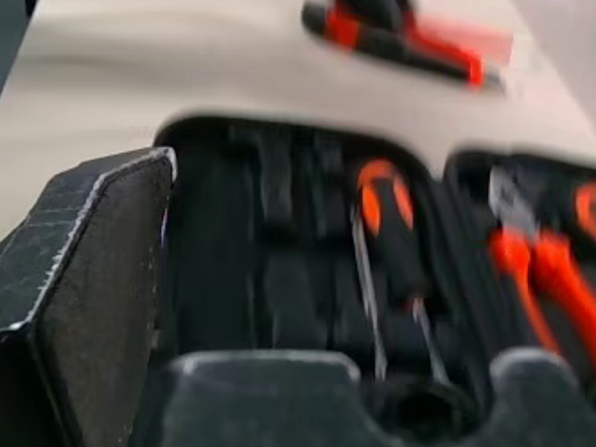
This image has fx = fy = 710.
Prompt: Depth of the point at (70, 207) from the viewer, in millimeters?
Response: About 74 millimeters.

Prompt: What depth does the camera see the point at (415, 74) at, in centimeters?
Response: Close to 47.8 centimeters.

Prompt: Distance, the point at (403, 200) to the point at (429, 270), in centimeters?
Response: Somewhere around 4.2 centimeters.

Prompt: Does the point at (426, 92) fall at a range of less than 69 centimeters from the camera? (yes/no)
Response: yes

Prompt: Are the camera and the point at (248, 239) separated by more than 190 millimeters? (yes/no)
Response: yes

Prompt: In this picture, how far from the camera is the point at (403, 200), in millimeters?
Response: 347 millimeters, roughly.

